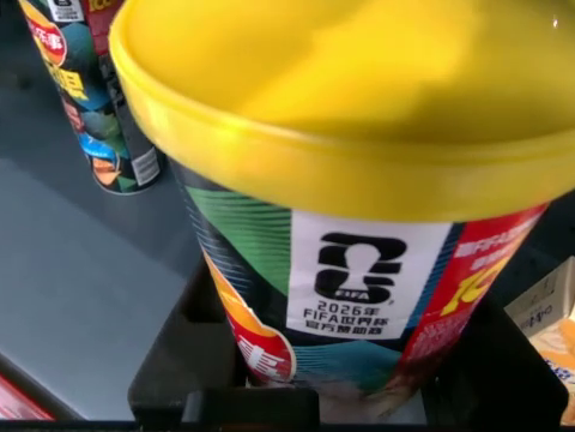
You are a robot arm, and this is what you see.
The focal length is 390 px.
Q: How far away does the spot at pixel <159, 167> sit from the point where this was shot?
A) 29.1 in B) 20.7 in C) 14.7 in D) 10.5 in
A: C) 14.7 in
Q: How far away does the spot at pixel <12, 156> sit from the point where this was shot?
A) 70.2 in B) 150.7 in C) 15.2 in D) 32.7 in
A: C) 15.2 in
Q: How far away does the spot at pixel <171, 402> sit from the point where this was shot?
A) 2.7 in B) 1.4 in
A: A) 2.7 in
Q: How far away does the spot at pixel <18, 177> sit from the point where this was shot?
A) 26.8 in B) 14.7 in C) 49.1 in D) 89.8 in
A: B) 14.7 in
